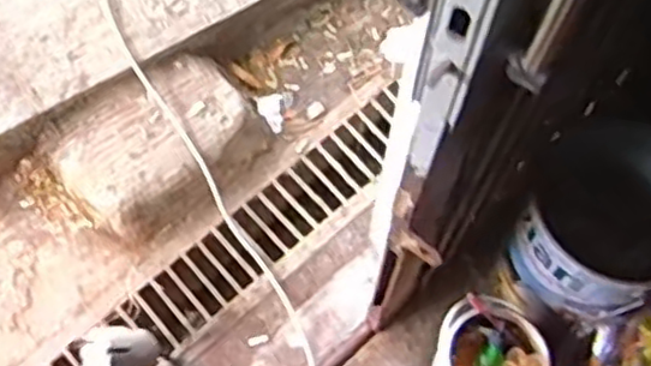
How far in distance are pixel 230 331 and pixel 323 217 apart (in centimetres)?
31.0

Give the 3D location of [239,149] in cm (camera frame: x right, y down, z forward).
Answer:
(-18.2, -7.1, 163.8)

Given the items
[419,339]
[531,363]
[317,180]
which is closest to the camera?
[531,363]

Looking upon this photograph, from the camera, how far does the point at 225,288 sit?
1.567 m

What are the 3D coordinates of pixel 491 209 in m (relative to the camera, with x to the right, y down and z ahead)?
(0.326, 0.052, 1.533)

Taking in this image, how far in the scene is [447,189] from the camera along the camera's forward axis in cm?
109.6

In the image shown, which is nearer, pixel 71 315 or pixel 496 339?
pixel 496 339

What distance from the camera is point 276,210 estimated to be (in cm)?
164.1

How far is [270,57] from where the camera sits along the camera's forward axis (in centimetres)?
176.8

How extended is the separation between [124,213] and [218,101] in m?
0.305

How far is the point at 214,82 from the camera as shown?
166.1cm

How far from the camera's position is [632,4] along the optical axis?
4.498ft

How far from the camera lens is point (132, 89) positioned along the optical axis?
1615 mm

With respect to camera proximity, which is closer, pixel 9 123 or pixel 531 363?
pixel 531 363

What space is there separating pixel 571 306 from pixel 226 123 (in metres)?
0.774

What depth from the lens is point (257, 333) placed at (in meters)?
1.530

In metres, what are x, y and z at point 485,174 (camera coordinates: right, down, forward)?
(0.223, -0.012, 1.090)

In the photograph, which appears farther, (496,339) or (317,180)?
(317,180)

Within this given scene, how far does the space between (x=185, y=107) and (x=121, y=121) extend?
0.441ft

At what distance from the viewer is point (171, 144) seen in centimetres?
158.9

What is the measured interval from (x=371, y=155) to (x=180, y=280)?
0.488m

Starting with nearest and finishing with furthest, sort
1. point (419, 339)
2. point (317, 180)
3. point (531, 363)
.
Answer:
point (531, 363) < point (419, 339) < point (317, 180)

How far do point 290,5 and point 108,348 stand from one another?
142.4cm
